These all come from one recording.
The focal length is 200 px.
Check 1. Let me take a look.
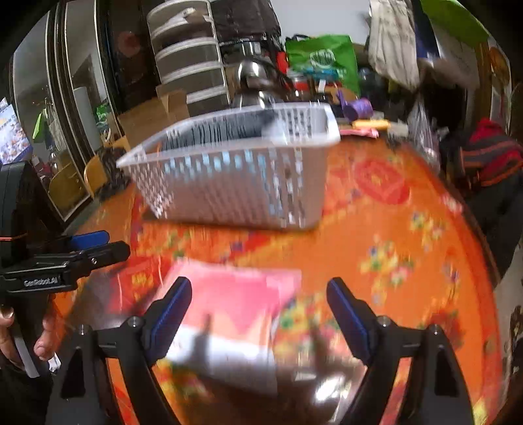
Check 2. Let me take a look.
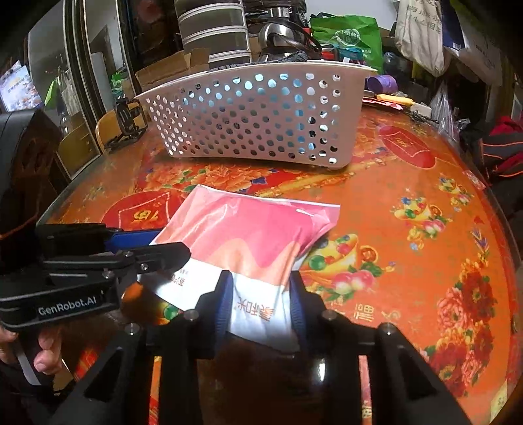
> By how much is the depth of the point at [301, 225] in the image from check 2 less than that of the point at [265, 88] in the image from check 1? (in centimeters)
25.6 centimeters
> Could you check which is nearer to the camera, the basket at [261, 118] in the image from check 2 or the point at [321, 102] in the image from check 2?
the point at [321, 102] in the image from check 2
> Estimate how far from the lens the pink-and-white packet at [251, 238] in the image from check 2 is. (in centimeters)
approximately 14.0 centimeters
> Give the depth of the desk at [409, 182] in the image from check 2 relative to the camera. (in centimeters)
approximately 19.1 centimeters
